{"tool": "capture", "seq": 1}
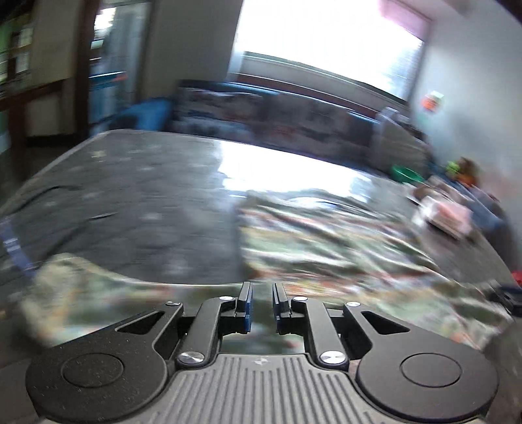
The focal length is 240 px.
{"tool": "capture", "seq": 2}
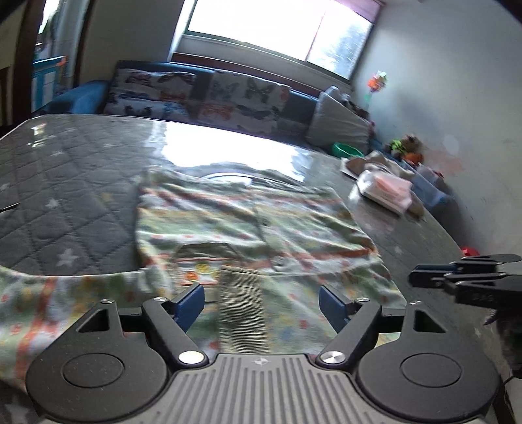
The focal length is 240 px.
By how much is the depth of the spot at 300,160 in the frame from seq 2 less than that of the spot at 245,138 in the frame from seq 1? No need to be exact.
1.0 metres

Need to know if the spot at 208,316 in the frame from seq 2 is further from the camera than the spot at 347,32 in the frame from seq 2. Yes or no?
no

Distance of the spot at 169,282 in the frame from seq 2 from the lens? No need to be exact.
~0.2 metres

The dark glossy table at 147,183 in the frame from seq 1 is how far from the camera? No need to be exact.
~0.4 metres

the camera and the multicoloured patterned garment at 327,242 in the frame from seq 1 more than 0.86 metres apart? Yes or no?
no

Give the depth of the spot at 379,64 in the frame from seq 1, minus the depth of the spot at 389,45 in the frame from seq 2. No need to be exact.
0.3 metres

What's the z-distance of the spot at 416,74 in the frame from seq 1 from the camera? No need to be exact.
~2.2 metres

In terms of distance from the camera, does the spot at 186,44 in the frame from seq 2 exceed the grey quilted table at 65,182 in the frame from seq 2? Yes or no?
yes

